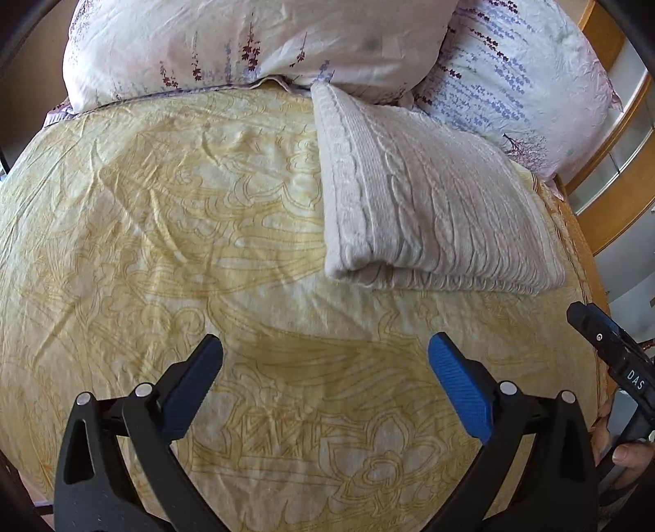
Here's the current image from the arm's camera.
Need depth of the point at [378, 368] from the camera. 170 mm.
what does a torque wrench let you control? it lets you control how tightly a bolt or nut gets turned.
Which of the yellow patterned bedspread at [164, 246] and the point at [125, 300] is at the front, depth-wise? The point at [125, 300].
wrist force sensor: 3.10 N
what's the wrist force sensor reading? the wrist force sensor reads 3.10 N.
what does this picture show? a black gripper over a bed with a folded cream knit item and floral pillows on it.
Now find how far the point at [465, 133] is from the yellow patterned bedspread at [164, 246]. 355 mm.
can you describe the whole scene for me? a bed with a yellow patterned cover fills most of the view, with two floral pillows at the top and a folded cream cable-knit item lying near them. black gripper jaws reach in from the bottom, and a hand is partly visible at the right edge holding a black device.
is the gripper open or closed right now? it's open
